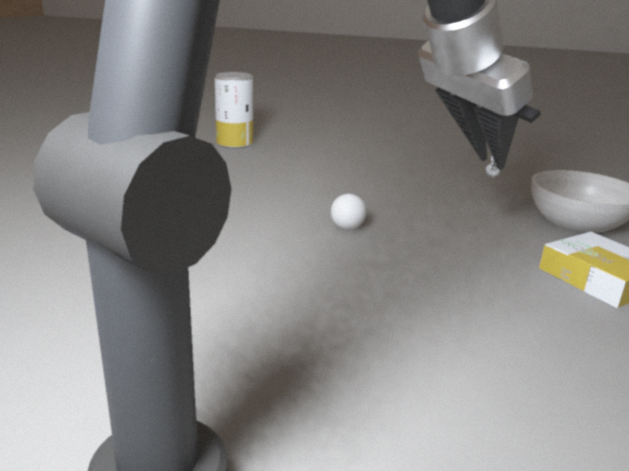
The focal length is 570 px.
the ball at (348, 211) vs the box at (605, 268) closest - The box.
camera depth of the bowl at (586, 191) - 0.774 metres.
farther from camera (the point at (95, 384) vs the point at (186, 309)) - The point at (95, 384).
